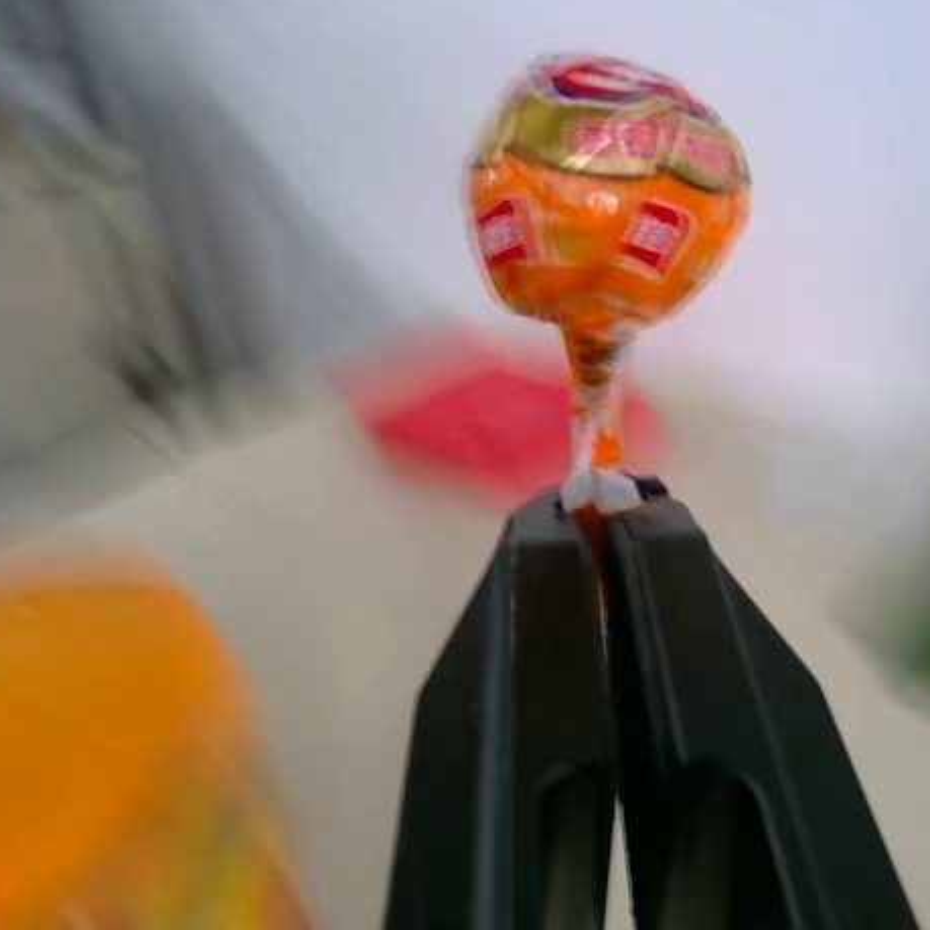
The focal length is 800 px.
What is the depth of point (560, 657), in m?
0.064
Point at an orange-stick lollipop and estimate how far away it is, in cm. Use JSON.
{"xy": [608, 183], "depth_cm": 9.6}
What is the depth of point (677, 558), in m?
0.076
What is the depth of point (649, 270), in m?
0.099
